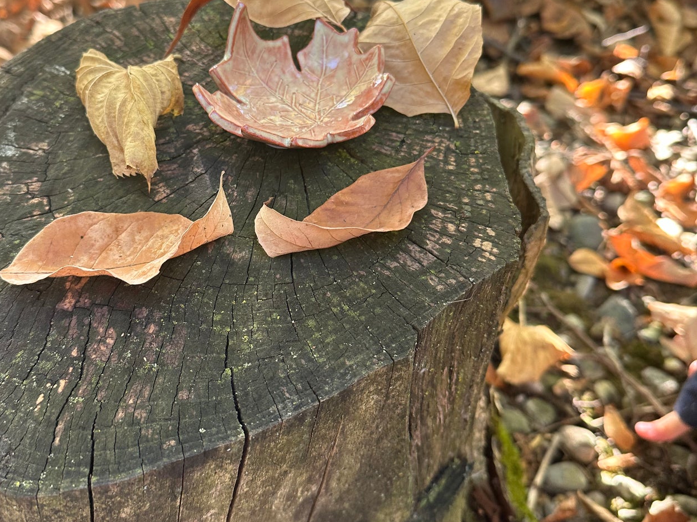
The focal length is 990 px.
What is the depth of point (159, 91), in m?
0.507
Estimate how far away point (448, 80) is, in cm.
53.8
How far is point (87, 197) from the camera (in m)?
0.488
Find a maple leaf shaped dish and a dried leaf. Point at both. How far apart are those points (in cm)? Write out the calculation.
Maple leaf shaped dish: pixel (294, 90), depth ≈ 53.8 cm
Dried leaf: pixel (111, 245), depth ≈ 44.4 cm
Offset in the image plane ≈ 11.7 cm
Depth offset = 53.8 − 44.4 = 9.4 cm
Straight-line distance = √(offset in the image plane² + depth offset²) = √(11.7² + 9.4²) = 15.0 cm
